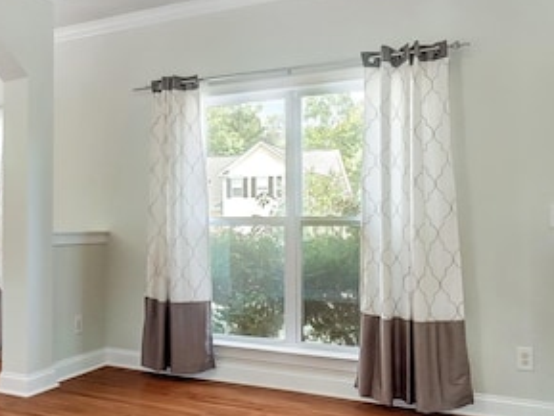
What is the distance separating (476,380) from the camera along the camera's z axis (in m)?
3.12

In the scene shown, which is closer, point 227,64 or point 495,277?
point 495,277

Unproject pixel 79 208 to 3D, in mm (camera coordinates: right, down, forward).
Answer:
(-1566, 7, 4201)

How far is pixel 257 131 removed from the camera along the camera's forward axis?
3772 mm

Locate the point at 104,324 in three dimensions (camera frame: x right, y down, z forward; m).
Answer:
(-1.33, 0.90, 4.02)

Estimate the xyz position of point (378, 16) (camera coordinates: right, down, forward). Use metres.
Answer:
(0.58, -1.12, 3.46)

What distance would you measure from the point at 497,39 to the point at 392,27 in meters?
0.58

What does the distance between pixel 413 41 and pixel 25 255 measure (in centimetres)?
266

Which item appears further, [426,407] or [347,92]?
[347,92]

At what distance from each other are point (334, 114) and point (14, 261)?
225 cm

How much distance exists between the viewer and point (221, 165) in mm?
3863

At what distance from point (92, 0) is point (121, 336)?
2388 millimetres

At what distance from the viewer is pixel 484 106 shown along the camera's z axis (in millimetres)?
3222

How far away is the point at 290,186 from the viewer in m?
3.65

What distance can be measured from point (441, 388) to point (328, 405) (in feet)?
2.14

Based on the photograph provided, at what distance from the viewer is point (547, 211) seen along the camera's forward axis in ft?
10.1

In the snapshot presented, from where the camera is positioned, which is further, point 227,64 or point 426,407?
point 227,64

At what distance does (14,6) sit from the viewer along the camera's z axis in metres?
3.29

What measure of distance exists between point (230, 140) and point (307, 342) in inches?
57.8

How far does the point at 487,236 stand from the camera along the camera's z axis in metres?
3.18

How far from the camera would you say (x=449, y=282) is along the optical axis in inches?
121
